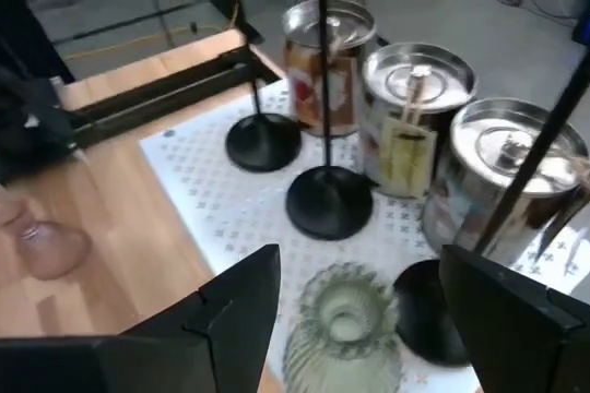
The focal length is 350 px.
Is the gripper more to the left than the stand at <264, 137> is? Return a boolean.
false
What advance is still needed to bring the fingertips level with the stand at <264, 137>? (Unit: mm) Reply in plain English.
203 mm in the pointing direction.
